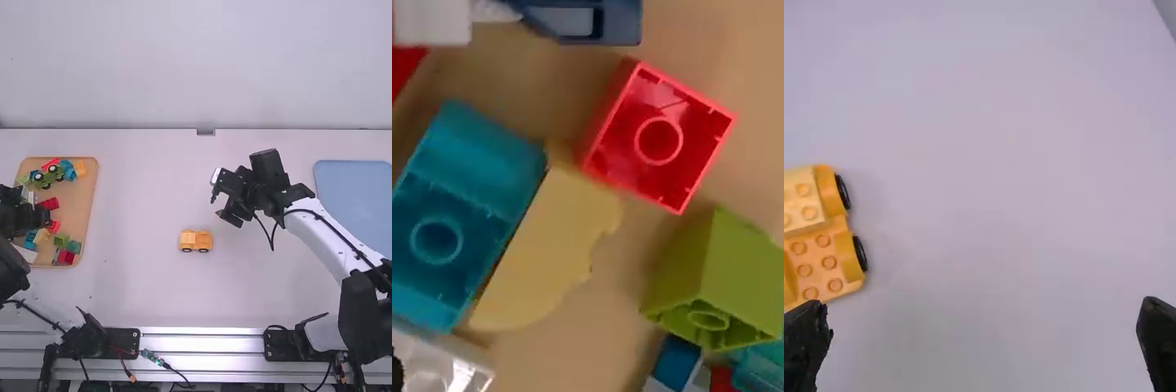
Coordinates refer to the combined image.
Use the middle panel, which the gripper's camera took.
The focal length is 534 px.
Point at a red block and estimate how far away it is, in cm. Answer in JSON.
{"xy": [658, 138], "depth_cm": 15.2}
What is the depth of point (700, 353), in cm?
18.1
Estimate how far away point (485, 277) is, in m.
0.149
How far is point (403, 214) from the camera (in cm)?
14.1
